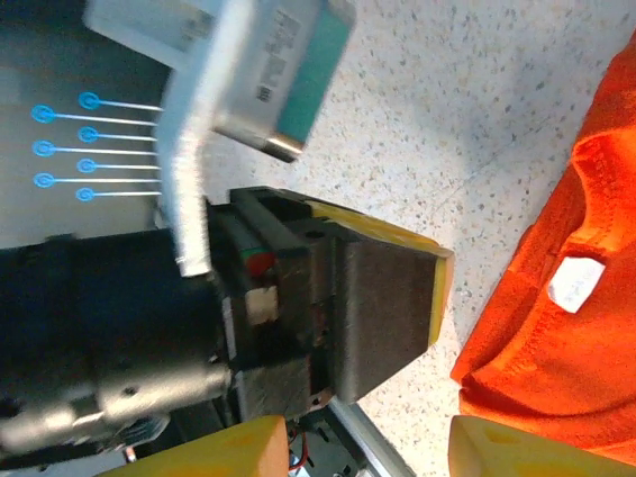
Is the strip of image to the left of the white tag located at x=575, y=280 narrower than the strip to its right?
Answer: no
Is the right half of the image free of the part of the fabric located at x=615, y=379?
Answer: no
